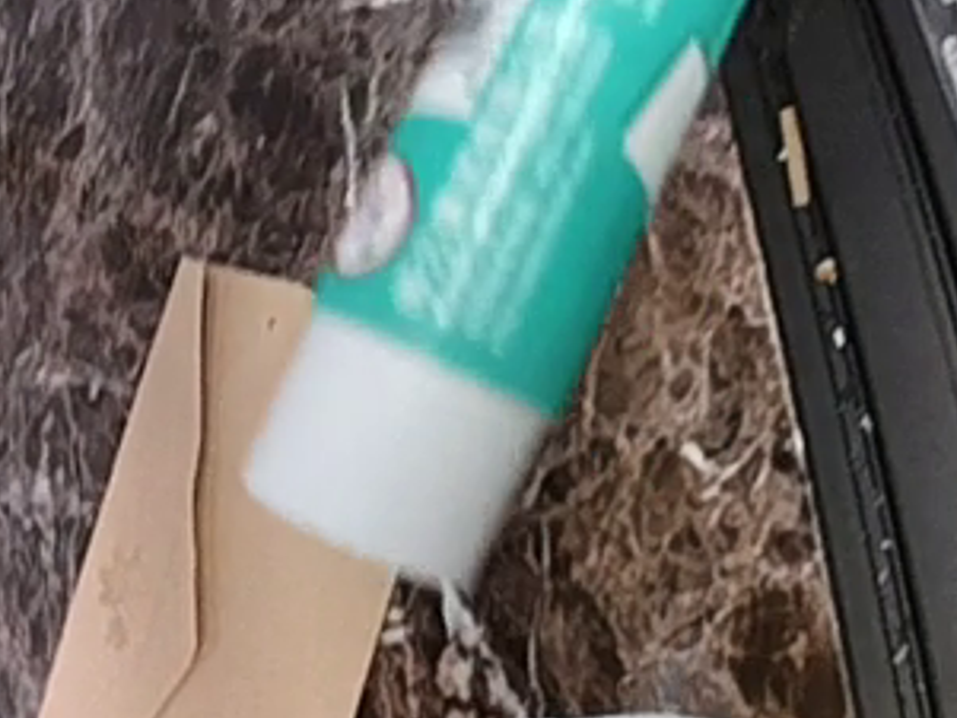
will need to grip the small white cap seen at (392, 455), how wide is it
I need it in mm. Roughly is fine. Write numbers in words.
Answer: twenty millimetres
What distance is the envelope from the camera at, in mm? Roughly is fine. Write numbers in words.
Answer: two hundred eighty-three millimetres
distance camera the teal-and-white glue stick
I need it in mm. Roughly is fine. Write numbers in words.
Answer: eighty-one millimetres
